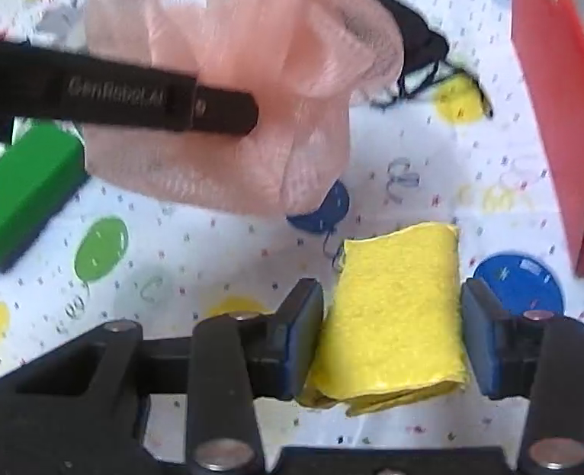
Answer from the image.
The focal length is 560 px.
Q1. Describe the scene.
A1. A dark gripper holds a folded yellow cloth above a white surface printed with colorful balloons and confetti. A sheer pink fabric hangs near another dark arm at the upper left. A green object sits at the left edge and a red one at the right.

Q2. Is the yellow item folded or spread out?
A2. It is folded into a compact bundle.

Q3. Along the viewing direction, how far away is the surface at [234, 109]?
A3. 0.201 m or so.

Q4. Which of the two, the folded yellow cloth at [395, 317] or the surface at [94, 300], is further from the camera?
A4. The surface at [94, 300] is deeper.

Q5. Quick sanity check: the surface at [482, 346] more than 0.053 m out from the camera?
A5. Yep.

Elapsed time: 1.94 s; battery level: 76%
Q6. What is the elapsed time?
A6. 1.94 seconds

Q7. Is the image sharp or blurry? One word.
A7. Blurry

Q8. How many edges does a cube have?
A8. A cube has 12 edges.

